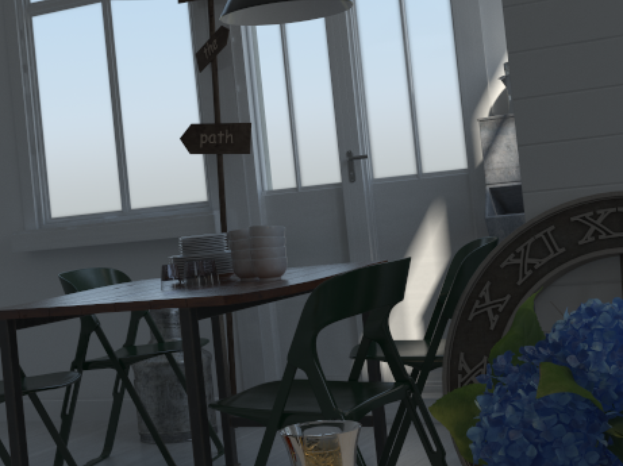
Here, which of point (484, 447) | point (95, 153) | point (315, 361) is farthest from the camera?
point (95, 153)

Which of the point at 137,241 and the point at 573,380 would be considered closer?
the point at 573,380

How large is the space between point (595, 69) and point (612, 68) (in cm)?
5

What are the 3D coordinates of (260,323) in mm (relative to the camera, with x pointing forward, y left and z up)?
(6915, 298, -519)

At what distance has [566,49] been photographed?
12.4 feet

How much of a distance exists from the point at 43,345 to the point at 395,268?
14.2 feet

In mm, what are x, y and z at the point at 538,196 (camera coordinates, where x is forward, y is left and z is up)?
(3849, -710, 117)

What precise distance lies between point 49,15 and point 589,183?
466 cm

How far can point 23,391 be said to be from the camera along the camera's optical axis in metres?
4.58

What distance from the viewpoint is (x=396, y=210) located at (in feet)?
21.6

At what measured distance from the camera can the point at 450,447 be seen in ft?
18.8

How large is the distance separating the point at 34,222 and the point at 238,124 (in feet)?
5.52

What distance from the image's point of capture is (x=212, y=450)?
6.15 m

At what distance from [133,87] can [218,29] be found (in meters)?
0.85

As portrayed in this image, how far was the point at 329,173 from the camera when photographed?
266 inches

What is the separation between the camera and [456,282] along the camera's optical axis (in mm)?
4578

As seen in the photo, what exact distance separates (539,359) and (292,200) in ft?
19.0

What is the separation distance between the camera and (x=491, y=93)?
6.30 meters

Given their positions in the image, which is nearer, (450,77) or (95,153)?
(450,77)

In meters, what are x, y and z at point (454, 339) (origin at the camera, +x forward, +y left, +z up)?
(3.88, -0.45, -0.34)

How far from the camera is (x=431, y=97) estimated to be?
21.3 ft

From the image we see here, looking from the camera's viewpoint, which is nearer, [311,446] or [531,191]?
[311,446]

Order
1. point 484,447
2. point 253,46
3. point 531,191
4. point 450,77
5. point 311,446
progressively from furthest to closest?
point 253,46 > point 450,77 > point 531,191 > point 311,446 > point 484,447
